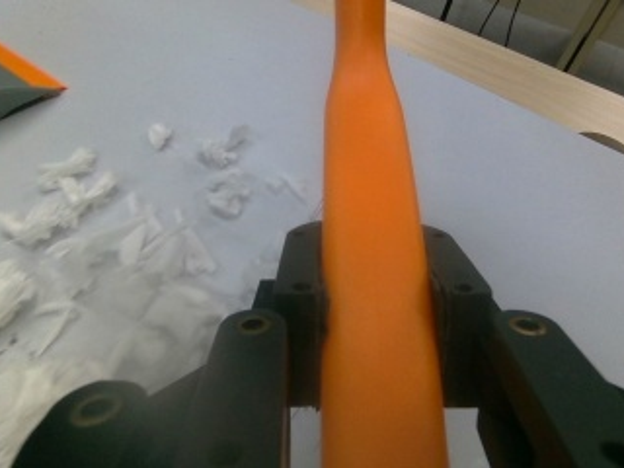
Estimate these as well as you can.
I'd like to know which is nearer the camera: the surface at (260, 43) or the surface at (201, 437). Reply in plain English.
That would be the surface at (201, 437).

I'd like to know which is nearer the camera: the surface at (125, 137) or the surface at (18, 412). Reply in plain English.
That would be the surface at (18, 412).

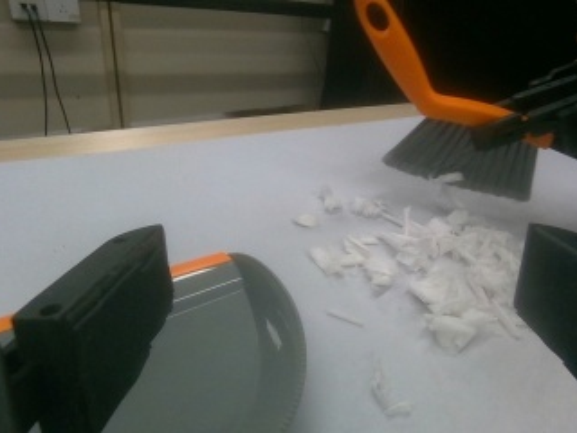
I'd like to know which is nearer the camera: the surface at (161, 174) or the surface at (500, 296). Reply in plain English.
That would be the surface at (500, 296).

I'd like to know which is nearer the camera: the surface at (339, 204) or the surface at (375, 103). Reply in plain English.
That would be the surface at (339, 204).

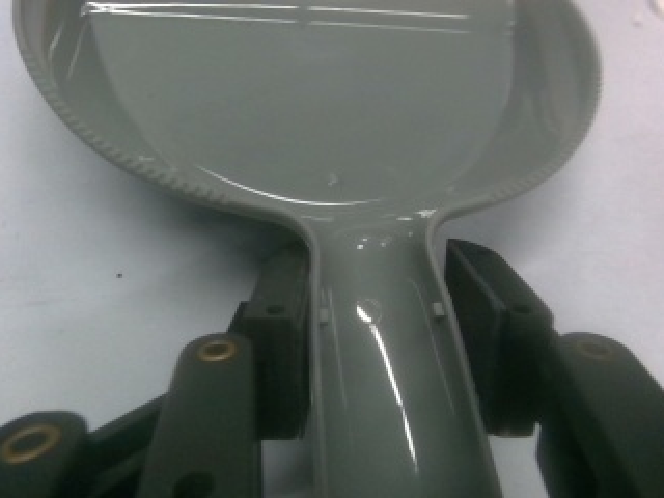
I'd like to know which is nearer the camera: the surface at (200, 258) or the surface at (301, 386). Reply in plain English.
That would be the surface at (301, 386).

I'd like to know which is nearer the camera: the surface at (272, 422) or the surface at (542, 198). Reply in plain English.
That would be the surface at (272, 422).

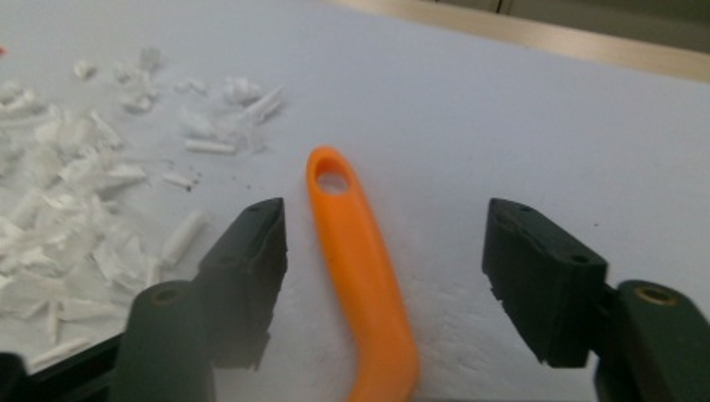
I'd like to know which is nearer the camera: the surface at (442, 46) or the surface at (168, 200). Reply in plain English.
That would be the surface at (168, 200).

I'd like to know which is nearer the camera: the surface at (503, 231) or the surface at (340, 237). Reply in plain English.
That would be the surface at (503, 231).

